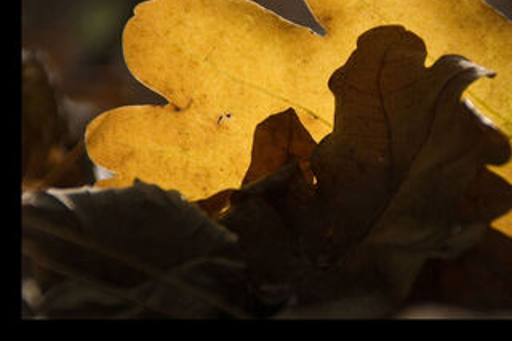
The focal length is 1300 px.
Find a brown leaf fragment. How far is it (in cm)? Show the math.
Position in the image: (380, 183)
Opposite edges: (290, 314), (472, 64)
Size in the image = sqrt((472 - 290)^2 + (314 - 64)^2) = 309 px
Physical size: about 4.3 cm
Depth = focal length * physical size / size in the image = 1300 * 4.3 / 309 = 18.1 cm
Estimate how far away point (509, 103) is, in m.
0.193
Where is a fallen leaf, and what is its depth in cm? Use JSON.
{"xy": [298, 64], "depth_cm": 20.1}
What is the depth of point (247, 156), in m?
0.202
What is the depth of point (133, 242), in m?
0.168
